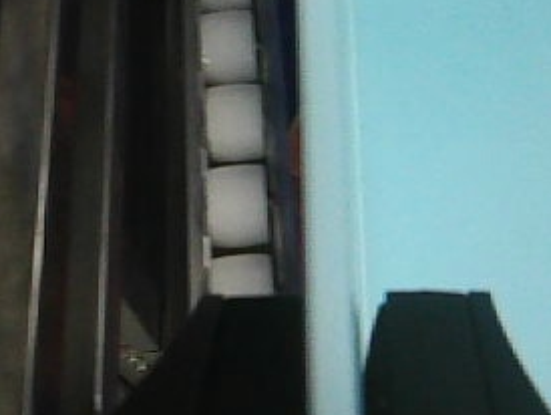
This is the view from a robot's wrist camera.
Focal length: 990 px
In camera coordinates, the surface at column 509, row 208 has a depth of 19.8 centimetres.
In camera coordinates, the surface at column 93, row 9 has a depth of 39.1 centimetres.
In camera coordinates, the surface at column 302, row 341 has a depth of 9.6 centimetres.
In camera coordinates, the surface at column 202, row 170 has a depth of 39.0 centimetres.
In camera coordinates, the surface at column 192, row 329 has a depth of 9.9 centimetres.
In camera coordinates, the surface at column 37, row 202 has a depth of 35.1 centimetres.
